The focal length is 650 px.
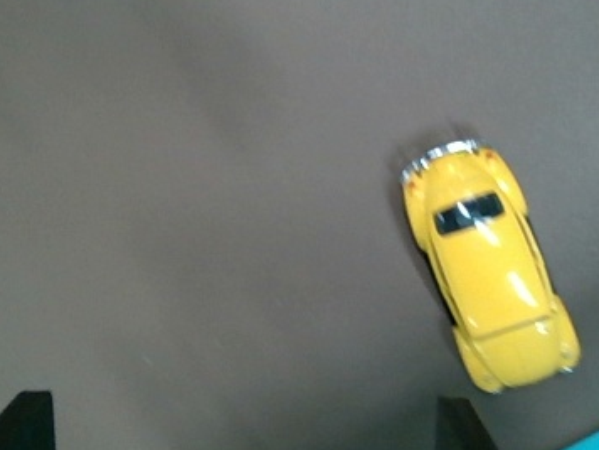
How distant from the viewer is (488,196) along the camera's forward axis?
253 millimetres

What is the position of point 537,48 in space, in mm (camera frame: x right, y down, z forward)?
(96, -71, 258)

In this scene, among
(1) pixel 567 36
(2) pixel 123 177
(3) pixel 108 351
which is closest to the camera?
(1) pixel 567 36

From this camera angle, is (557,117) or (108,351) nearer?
(557,117)

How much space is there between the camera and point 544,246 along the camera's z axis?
28.2cm

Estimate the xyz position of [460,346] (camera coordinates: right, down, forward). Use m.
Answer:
(0.069, 0.052, 0.286)

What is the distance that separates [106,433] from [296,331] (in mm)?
112

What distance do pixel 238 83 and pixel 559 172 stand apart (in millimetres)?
140

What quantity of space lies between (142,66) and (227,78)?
3.8 centimetres

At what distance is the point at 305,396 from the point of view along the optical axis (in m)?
0.31

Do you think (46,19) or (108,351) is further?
(108,351)

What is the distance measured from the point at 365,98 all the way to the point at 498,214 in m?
0.07

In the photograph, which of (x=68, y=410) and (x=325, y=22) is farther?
(x=68, y=410)

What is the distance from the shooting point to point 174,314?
0.31 metres

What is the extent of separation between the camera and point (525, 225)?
25.9 cm

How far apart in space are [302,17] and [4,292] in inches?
7.56

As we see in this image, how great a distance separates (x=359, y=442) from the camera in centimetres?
31.6

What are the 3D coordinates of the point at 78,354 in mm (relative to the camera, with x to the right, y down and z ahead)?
(-107, 62, 319)

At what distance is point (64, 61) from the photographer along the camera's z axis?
0.28m

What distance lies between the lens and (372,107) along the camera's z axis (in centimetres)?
27.1

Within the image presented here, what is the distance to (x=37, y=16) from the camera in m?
0.27

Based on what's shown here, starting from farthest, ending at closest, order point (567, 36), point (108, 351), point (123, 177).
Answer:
point (108, 351)
point (123, 177)
point (567, 36)

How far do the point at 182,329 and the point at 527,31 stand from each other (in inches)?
7.89
